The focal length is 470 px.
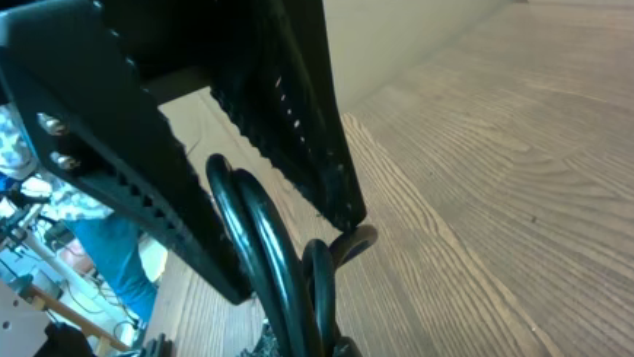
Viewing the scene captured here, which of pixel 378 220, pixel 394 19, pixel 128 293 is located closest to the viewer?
pixel 378 220

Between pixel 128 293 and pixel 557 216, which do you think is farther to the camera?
pixel 128 293

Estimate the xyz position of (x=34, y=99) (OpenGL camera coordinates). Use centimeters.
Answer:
(-6.1, 1.7, -10.2)

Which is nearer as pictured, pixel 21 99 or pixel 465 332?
pixel 21 99

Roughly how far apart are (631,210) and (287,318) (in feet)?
1.234

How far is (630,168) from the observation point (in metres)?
0.401

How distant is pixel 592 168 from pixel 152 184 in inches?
16.96

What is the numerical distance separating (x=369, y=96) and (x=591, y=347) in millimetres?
704

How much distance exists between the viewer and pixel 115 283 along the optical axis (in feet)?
6.029

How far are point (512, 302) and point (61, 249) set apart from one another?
11.565ft

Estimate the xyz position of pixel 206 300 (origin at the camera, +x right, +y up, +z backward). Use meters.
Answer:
(-0.151, -0.167, -0.646)

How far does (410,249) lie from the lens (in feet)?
1.579

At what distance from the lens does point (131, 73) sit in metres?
0.105

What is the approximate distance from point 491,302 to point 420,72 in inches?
23.55

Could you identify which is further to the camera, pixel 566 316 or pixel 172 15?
pixel 566 316

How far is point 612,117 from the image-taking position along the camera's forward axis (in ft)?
1.531

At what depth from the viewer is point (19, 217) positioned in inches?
96.73

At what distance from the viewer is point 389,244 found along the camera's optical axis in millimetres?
510

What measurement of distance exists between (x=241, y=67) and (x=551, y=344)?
0.286 meters

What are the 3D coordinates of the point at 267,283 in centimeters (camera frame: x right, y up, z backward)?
(-0.9, -2.0, -8.9)

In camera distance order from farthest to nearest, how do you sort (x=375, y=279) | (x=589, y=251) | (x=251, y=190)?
(x=375, y=279) → (x=589, y=251) → (x=251, y=190)

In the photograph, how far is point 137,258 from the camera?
186.4cm

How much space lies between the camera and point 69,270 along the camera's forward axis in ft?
10.380
